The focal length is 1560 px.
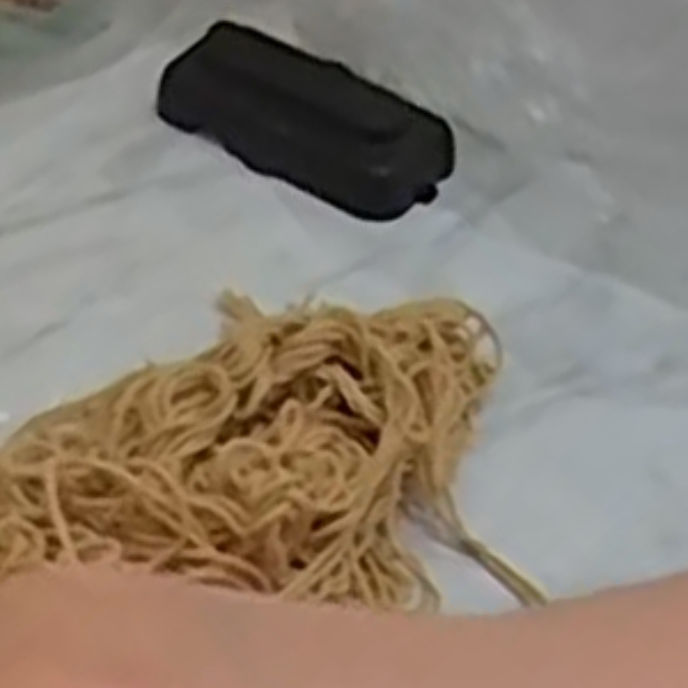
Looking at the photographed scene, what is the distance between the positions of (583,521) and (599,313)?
0.090 m

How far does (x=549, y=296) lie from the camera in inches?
21.04

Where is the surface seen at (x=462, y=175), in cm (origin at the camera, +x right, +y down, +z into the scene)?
(4.3, -6.1, 56.7)

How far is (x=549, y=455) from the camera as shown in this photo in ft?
1.555

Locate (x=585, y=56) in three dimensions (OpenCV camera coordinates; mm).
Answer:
(82, -98, 539)

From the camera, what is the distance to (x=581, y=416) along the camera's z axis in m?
0.486

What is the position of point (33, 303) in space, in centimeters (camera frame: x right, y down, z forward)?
(-10.0, -1.3, 50.4)

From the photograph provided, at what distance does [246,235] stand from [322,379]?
0.118 metres

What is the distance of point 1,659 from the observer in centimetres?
16.2

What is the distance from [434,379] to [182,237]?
12.7 cm

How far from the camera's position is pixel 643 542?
46.5 centimetres

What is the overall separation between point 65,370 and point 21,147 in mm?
107

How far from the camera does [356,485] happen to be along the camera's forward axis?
16.01 inches

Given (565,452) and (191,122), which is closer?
(565,452)

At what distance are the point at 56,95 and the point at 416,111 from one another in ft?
0.437

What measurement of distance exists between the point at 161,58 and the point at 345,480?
0.250 metres

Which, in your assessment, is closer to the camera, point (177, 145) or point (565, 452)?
point (565, 452)

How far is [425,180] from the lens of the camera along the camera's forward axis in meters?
0.561

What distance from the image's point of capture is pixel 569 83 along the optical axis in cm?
54.9

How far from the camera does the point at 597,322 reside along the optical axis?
0.525 metres
